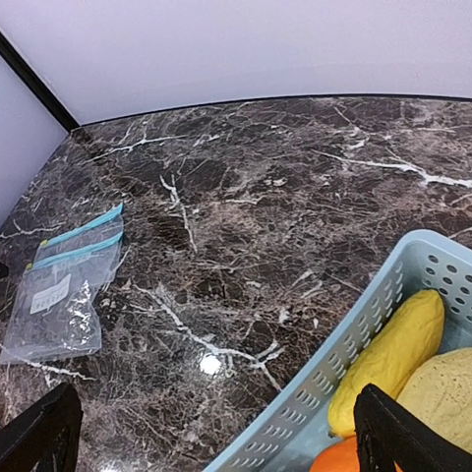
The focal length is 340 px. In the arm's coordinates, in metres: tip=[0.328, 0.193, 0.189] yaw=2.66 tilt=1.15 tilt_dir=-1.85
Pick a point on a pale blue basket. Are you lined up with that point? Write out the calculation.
Pale blue basket: at (288, 435)
Spot straight below the gripper: (311, 433)
Offset right in the picture ~ -0.015 m
Offset up in the picture ~ 0.000 m
Picture right, in the arm's axes = (cos(yaw), sin(yaw)) = (cos(2.66), sin(2.66)) = (-0.886, 0.463)
Picture up, in the arm's axes = (-sin(yaw), cos(yaw)) = (-0.463, -0.886)
Move = offset right * picture right + offset up * picture up = -0.015 * (-0.886, 0.463) + 0.000 * (-0.463, -0.886) = (0.013, -0.007) m
Target = tip + move = (0.328, 0.193) + (0.013, -0.007) = (0.341, 0.186) m
Distance to move = sqrt(0.013**2 + (-0.007)**2) = 0.015 m
Lined up (within 0.02 m)? 0.015 < 0.02, so yes
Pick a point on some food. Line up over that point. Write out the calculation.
Food: at (410, 338)
Spot straight below the gripper: (311, 433)
Offset right in the picture ~ 0.081 m
Offset up in the picture ~ 0.048 m
Picture right, in the arm's axes = (cos(yaw), sin(yaw)) = (cos(2.66), sin(2.66)) = (-0.886, 0.463)
Picture up, in the arm's axes = (-sin(yaw), cos(yaw)) = (-0.463, -0.886)
Move = offset right * picture right + offset up * picture up = 0.081 * (-0.886, 0.463) + 0.048 * (-0.463, -0.886) = (-0.094, -0.005) m
Target = tip + move = (0.328, 0.193) + (-0.094, -0.005) = (0.234, 0.188) m
Distance to move = sqrt((-0.094)**2 + (-0.005)**2) = 0.094 m
Lined up before the move (within 0.02 m)? 0.094 >= 0.02, so no
